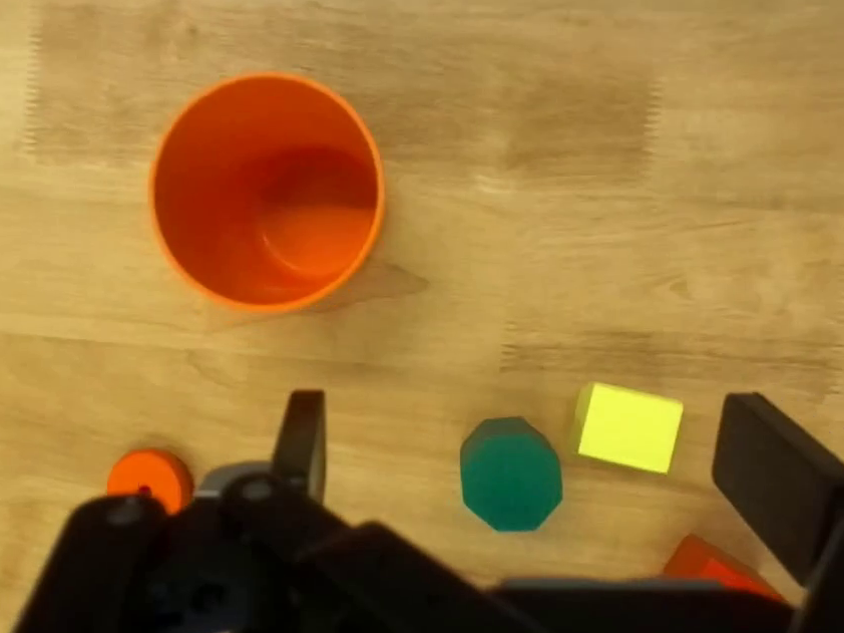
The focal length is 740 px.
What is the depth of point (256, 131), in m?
0.28
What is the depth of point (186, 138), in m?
0.25
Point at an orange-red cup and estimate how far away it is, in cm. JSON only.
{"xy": [266, 182], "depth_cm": 31.4}
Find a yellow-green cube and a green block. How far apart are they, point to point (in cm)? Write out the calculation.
Yellow-green cube: at (626, 420), depth ≈ 27.9 cm
Green block: at (511, 470), depth ≈ 27.1 cm
Gap in the image plane ≈ 4.8 cm
Depth gap = 27.9 - 27.1 = 0.8 cm
Total distance = √(gap in the image plane² + depth gap²) = √(4.8² + 0.8²) = 4.9 cm
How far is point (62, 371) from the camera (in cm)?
33.5
